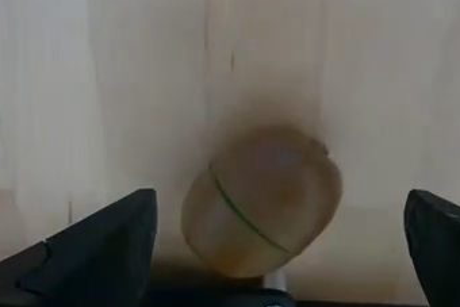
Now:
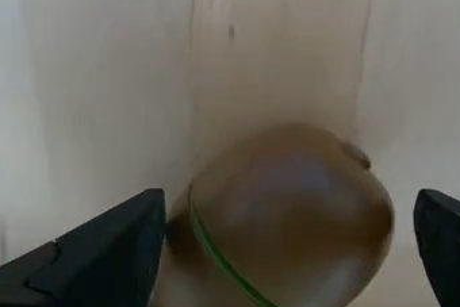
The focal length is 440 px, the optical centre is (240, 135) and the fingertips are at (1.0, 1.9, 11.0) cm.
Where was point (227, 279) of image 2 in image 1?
[237, 221]
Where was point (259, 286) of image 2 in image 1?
[255, 226]
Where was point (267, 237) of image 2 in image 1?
[261, 203]
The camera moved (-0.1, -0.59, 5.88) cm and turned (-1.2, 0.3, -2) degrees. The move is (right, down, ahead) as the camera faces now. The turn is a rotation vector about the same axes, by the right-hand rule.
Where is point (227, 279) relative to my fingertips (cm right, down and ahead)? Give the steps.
Same point in image 1: (237, 221)
Lens distortion: small
Without the rotation = (237, 221) rotated by (1.2, -0.3, 2) degrees = (232, 211)
Disparity in y = 211 - 279 = -68 px
Pixels from centre = 211 - 135 = 76 px
Depth = (focal length * move down - pixels from centre * move ahead) / disparity = (440 * (-0.59) - 76 * 5.88) / (-68) = (-259.6 - 446.88) / (-68) = -706.48 / (-68) = 10.4 cm
Right of the camera = (x - centre x) * depth / focal length = (227 - 240) * 10.4 / 440 = -0.3 cm
Down from the camera = (y - centre y) * depth / focal length = (279 - 135) * 10.4 / 440 = 3.4 cm
Offset = (right, down, depth) - fingertips = (-0.3, 3.4, 10.4) - (1.0, 1.9, 11.0) = (-1.3, 1.5, -0.6) cm
Between the fingers? maybe
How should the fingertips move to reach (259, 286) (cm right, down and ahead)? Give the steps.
Same point in image 1: (255, 226)
Lens distortion: small
Without the rotation = (255, 226) rotated by (1.2, -0.3, 2) degrees = (250, 217)
Disparity in y = 217 - 286 = -69 px
Pixels from centre = 217 - 135 = 82 px
Depth = (focal length * move down - pixels from centre * move ahead) / disparity = (440 * (-0.59) - 82 * 5.88) / (-69) = (-259.6 - 482.16) / (-69) = -741.76 / (-69) = 10.8 cm
Right of the camera = (x - centre x) * depth / focal length = (259 - 240) * 10.8 / 440 = 0.5 cm
Down from the camera = (y - centre y) * depth / focal length = (286 - 135) * 10.8 / 440 = 3.7 cm
Offset = (right, down, depth) - fingertips = (0.5, 3.7, 10.8) - (1.0, 1.9, 11.0) = (-0.5, 1.8, -0.2) cm
Between the fingers? maybe
